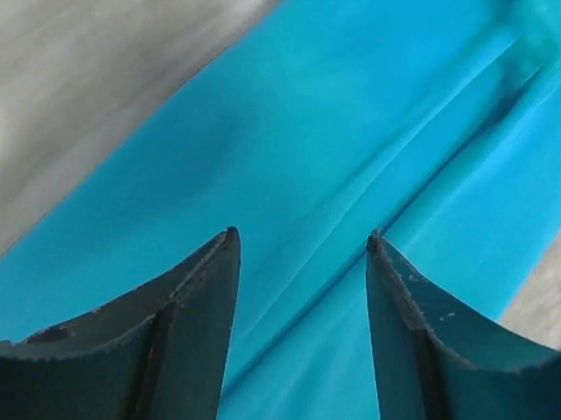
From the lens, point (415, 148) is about 26 centimetres away.
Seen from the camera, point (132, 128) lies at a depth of 21 centimetres.
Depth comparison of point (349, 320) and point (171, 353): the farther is point (349, 320).
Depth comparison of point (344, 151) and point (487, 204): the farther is point (487, 204).
